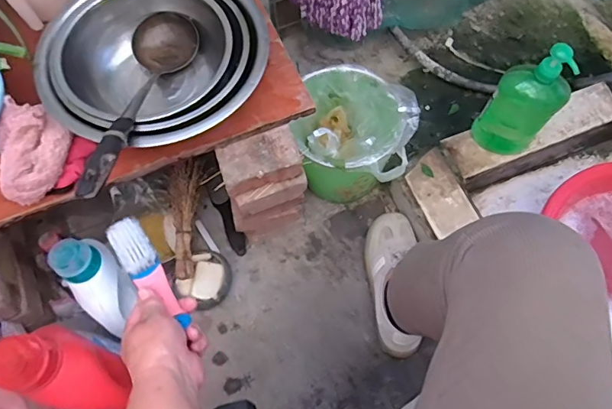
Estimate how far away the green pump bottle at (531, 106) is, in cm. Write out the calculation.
Edges: (572, 48), (482, 149)
Actual size ≈ 24.3 cm
Size in pixels = √((572 − 482)² + (149 − 48)²) = 135 px
Focal length ≈ 470 px
Distance = focal length × actual size / size in pixels = 470 × 24.3 / 135 = 84.6 cm
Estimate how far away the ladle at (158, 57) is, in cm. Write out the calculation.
Edges: (193, 23), (74, 192)
Actual size ≈ 25.9 cm
Size in pixels = √((193 − 74)² + (192 − 23)²) = 207 px
Distance = focal length × actual size / size in pixels = 470 × 25.9 / 207 = 58.8 cm
